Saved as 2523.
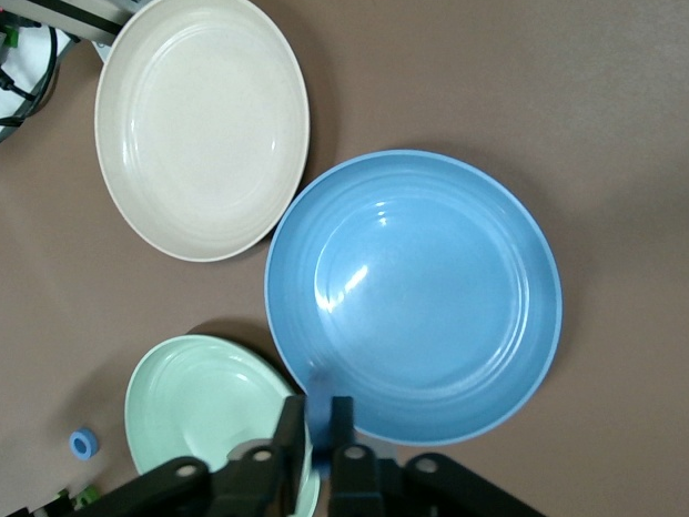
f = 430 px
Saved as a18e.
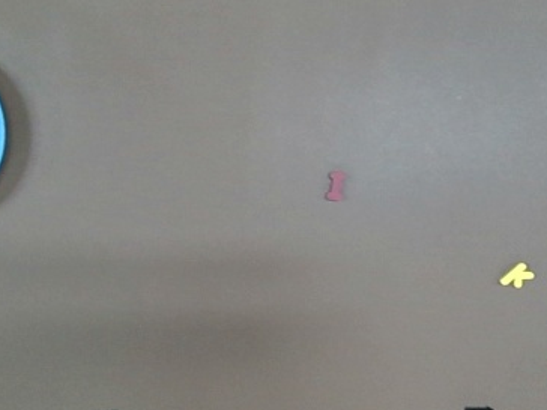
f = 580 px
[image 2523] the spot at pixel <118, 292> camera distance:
41.8 cm
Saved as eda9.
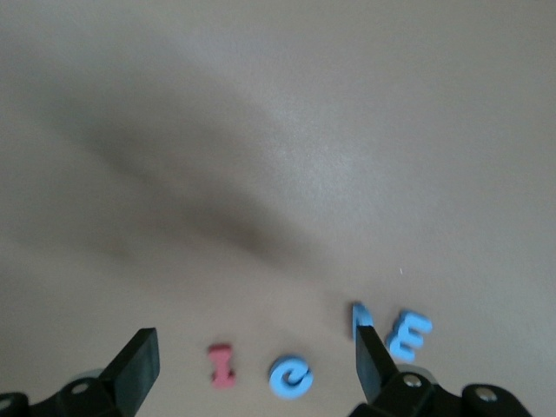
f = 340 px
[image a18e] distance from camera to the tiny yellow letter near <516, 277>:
62.7 cm
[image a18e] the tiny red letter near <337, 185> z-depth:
64.5 cm
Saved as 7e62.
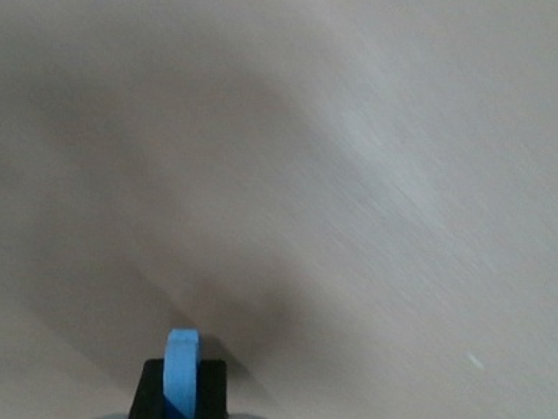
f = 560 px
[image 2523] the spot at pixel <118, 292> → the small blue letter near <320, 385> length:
34.4 cm
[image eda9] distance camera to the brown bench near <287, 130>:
22.9 cm
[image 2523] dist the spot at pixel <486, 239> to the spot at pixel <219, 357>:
23.8 cm
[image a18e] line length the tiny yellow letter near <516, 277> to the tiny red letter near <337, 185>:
22.6 cm
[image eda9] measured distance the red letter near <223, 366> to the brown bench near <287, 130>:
18.3 cm
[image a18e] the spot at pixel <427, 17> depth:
62.0 cm
